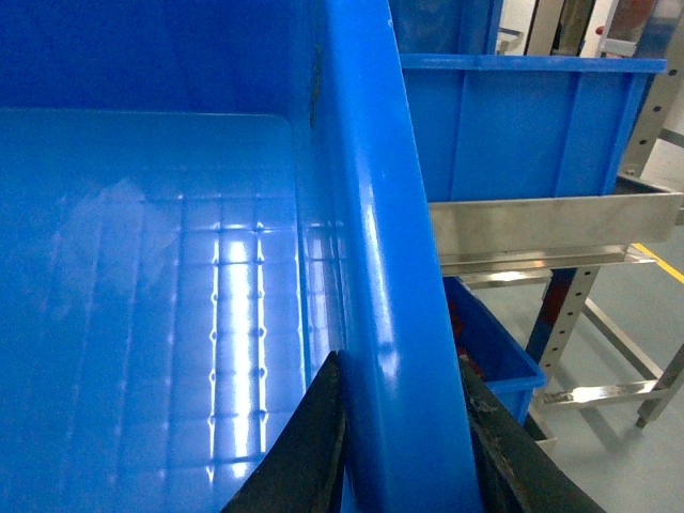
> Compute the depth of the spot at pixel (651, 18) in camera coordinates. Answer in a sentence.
It's roughly 634 millimeters from the lens.
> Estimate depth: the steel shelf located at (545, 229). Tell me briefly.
Depth: 512 millimeters.
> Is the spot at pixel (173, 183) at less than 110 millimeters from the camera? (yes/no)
No.
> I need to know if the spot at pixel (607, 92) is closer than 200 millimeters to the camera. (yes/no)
No.
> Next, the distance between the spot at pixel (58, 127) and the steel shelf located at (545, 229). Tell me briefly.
About 484 millimeters, straight-line.
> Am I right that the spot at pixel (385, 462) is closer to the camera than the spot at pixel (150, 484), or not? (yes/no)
Yes.
